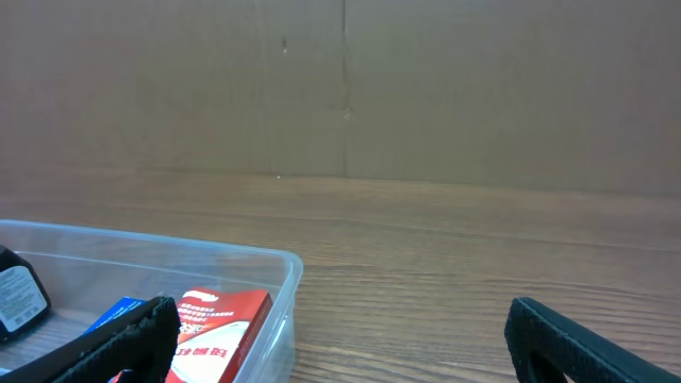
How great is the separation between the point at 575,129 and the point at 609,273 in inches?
10.10

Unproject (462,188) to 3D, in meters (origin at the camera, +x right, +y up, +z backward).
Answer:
(0.214, 0.002, -0.591)

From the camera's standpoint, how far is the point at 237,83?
0.61 metres

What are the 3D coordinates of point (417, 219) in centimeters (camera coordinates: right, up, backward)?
(11.7, -4.3, -50.5)

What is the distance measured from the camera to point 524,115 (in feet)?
1.79

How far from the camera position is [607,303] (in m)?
0.34

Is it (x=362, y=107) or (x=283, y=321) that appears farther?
(x=362, y=107)

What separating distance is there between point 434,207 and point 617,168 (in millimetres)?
312

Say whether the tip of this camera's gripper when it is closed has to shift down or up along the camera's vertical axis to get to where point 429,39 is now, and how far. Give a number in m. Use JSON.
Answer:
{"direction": "up", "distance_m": 0.265}

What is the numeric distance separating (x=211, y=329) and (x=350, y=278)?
0.19m

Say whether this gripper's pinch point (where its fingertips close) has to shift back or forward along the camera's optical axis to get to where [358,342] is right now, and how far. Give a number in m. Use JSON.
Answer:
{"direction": "forward", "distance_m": 0.218}

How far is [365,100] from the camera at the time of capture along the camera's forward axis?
58.2 centimetres

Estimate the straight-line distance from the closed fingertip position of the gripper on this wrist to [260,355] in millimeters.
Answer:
133

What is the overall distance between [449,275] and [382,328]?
11.4 cm

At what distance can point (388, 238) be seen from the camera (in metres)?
0.46

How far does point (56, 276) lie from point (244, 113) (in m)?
0.38

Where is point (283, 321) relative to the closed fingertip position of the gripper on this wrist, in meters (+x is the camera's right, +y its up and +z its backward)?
(-0.035, -0.052, -0.132)

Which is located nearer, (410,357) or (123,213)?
(410,357)

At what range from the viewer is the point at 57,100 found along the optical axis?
2.263ft

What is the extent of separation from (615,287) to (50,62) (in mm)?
962

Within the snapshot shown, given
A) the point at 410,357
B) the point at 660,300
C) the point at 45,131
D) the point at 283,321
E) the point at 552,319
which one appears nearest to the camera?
the point at 552,319

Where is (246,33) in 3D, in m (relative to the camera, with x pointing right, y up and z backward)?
(-0.151, 0.260, -0.570)

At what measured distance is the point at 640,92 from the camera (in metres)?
0.50

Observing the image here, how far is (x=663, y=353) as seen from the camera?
0.961 feet

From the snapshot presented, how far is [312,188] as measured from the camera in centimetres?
60.6

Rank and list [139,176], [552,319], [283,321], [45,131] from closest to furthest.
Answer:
[552,319] < [283,321] < [139,176] < [45,131]

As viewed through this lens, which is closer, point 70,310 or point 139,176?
point 70,310
